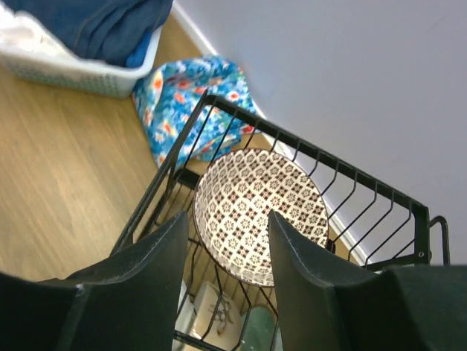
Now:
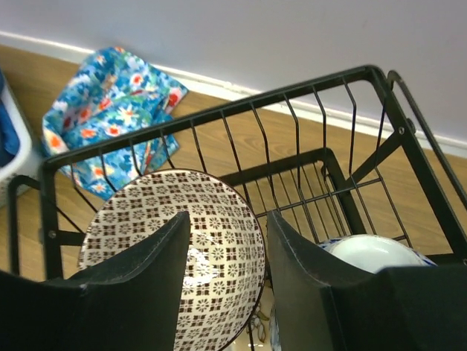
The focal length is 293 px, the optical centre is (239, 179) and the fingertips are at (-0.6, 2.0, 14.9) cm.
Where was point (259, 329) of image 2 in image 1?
[221, 324]
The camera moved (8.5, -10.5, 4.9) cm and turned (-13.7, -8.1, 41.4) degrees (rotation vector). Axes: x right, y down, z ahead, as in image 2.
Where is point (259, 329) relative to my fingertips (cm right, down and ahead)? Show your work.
Match in image 1: (221, 324)
Lens distortion: small
With the camera's turn undone = (221, 324) rotated by (13.7, 8.1, -41.4) degrees = (331, 216)
Shift in y = 216 - 329 = -113 px
Pixels from centre = 216 - 179 = 37 px
Depth = (focal length × move down - pixels from centre × move ahead) / shift = (293 × (-10.5) - 37 × 4.9) / (-113) = (-3076.5 - 181.3) / (-113) = -3257.8 / (-113) = 28.8 cm
Right of the camera ≈ 2.0 cm
Down from the camera ≈ 14.9 cm
From the fingertips = (right, down, depth) - fingertips = (2.0, 14.9, 28.8) - (-0.6, 2.0, 14.9) = (2.6, 12.9, 13.9) cm
If I closed now, would that point be between the fingertips? no
